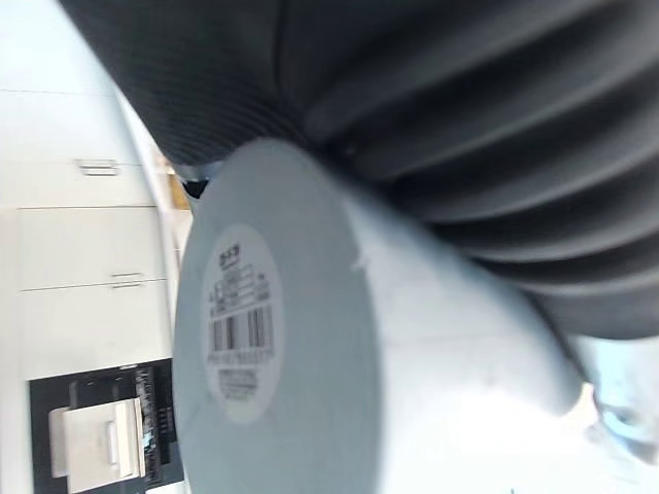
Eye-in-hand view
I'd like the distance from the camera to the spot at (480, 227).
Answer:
6.2 cm
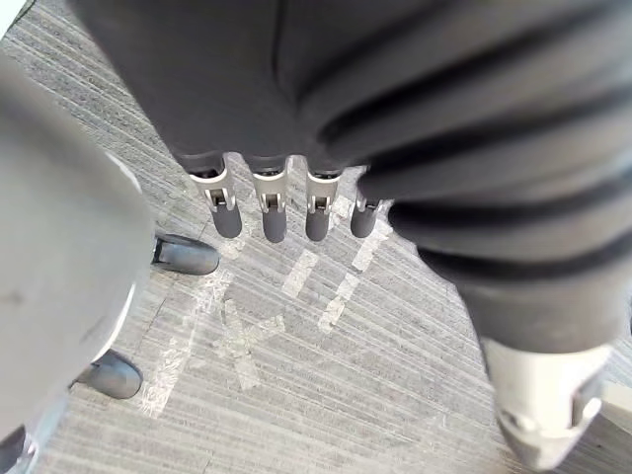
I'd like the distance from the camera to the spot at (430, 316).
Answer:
80.9 cm
